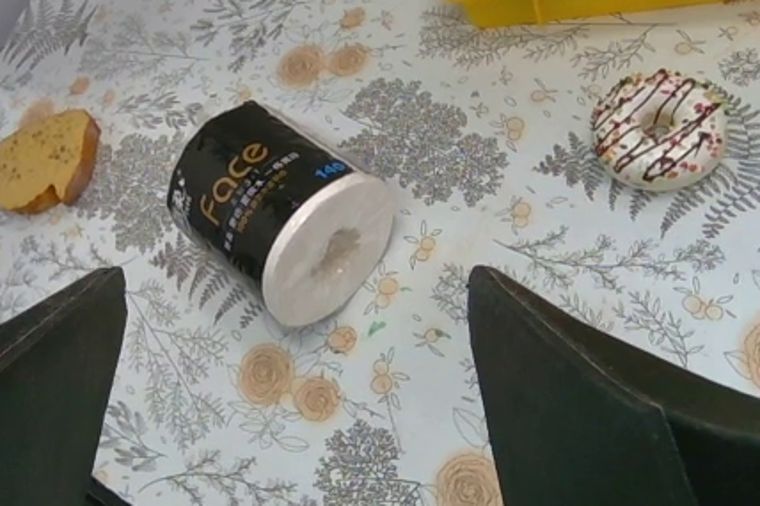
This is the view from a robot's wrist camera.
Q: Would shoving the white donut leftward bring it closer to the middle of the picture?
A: yes
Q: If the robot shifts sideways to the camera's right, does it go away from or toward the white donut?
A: toward
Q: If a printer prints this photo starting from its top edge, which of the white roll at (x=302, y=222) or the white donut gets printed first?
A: the white donut
